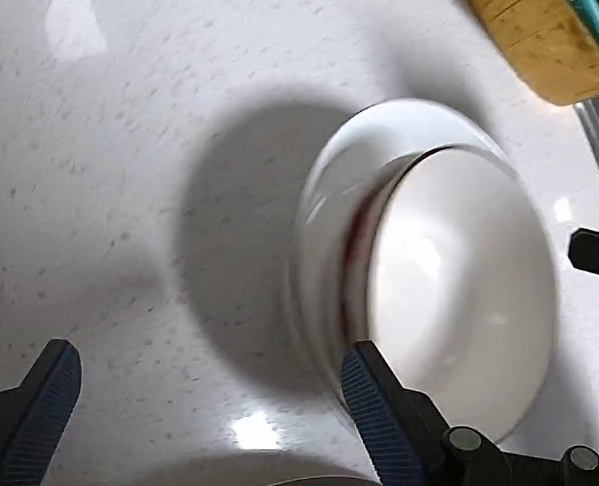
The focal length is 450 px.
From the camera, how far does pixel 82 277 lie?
0.614 ft

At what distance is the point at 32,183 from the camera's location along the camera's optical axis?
0.18 m

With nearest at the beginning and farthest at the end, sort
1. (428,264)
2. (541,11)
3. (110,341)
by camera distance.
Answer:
(110,341)
(428,264)
(541,11)

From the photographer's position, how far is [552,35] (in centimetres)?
35.7

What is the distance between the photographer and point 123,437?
17.9 centimetres

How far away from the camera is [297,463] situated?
0.700 ft

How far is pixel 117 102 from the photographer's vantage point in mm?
211

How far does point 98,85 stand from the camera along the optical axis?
20.8 centimetres

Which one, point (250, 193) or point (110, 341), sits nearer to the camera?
point (110, 341)

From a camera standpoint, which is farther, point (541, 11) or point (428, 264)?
point (541, 11)

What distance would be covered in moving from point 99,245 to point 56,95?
0.08 metres

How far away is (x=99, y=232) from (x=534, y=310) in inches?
8.89

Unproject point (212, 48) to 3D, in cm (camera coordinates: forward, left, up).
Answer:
(24.4, 4.8, 11.5)

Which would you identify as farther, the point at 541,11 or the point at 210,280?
the point at 541,11

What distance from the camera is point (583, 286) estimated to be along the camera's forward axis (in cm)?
33.9

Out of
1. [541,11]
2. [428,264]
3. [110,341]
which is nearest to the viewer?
[110,341]

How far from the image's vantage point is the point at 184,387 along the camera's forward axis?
7.75 inches

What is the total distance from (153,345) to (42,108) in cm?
13.1

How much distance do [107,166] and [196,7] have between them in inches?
4.77

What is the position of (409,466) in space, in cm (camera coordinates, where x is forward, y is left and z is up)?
(7.7, -2.3, -4.2)

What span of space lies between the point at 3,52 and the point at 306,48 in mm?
188

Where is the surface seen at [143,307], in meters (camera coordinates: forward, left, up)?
(0.197, 0.071, -0.030)

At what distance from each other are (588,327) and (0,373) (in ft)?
1.41
